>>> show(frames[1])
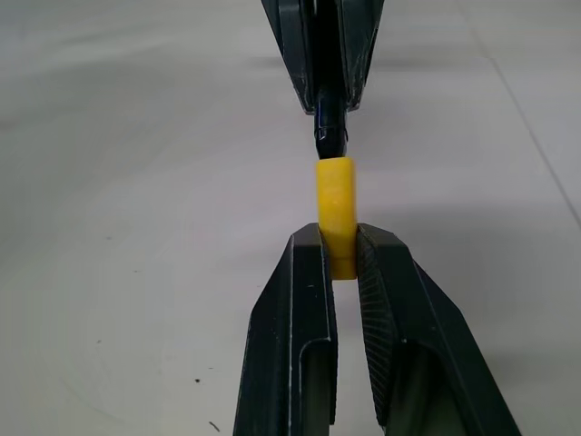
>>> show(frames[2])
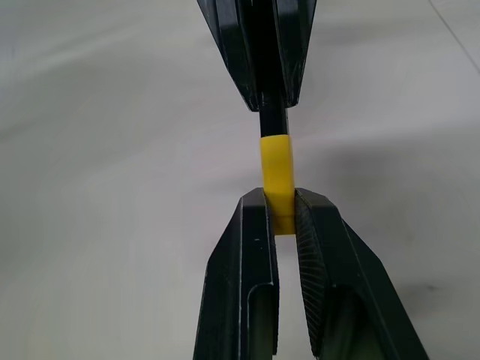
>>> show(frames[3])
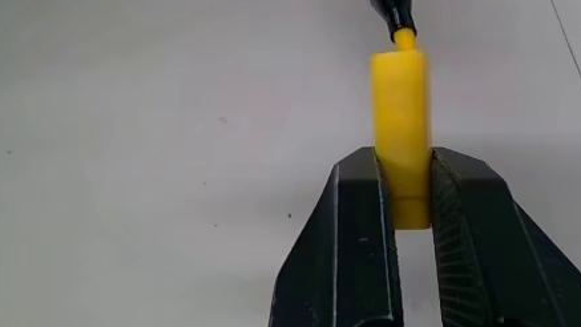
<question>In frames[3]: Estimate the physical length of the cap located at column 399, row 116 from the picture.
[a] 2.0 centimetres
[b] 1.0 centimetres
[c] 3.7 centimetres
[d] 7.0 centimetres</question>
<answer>[c] 3.7 centimetres</answer>
